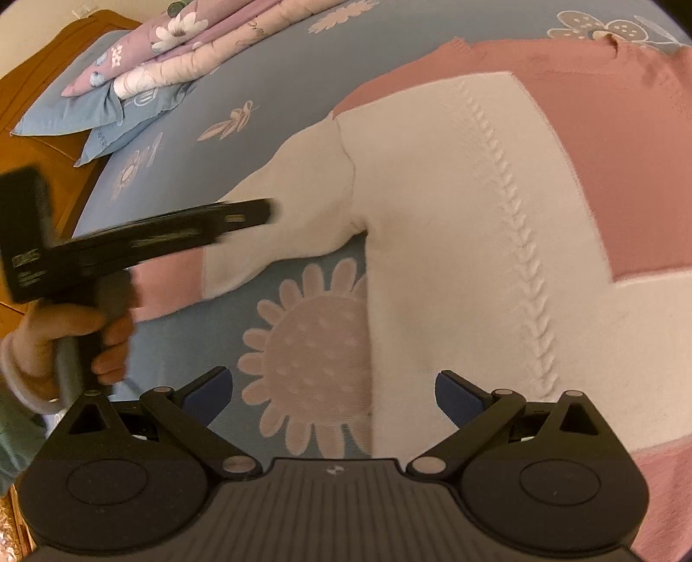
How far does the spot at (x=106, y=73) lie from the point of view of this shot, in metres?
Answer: approximately 0.563 metres
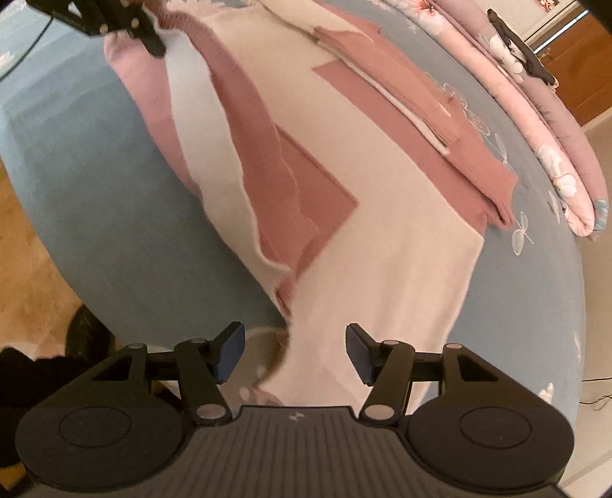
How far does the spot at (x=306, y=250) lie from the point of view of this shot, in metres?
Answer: approximately 0.209 metres
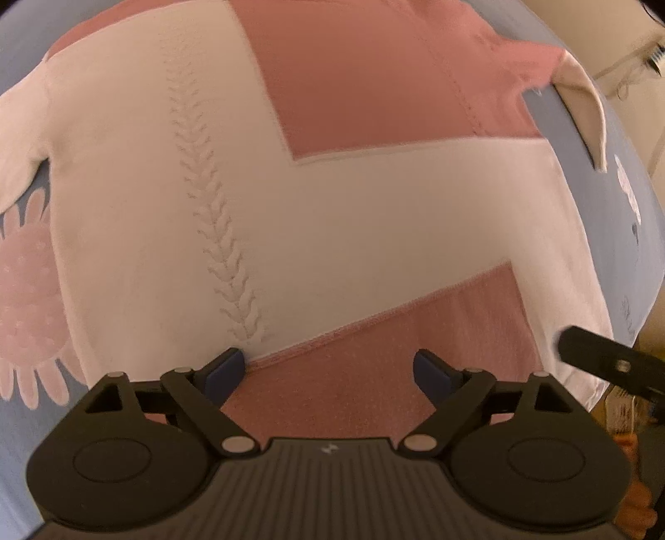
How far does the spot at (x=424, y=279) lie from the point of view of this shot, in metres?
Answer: approximately 0.178 metres
